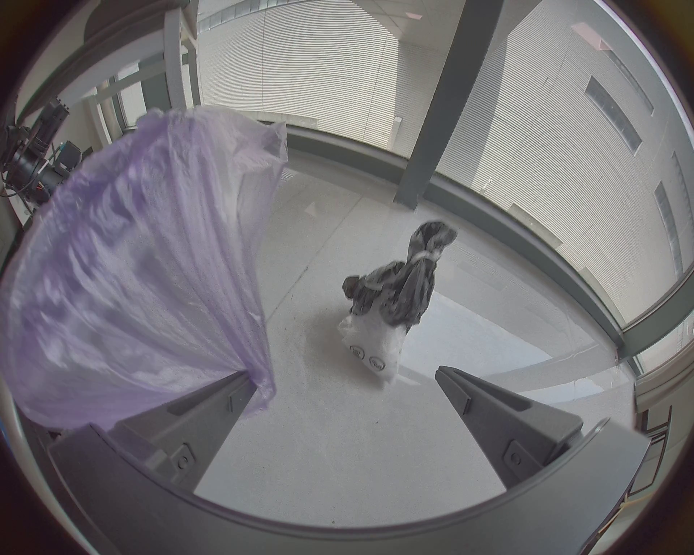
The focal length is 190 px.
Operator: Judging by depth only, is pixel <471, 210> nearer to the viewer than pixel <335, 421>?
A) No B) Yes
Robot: A
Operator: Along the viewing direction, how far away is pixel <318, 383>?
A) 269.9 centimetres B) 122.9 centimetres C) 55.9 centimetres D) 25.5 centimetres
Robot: D
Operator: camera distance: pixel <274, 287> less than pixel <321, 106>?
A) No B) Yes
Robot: B
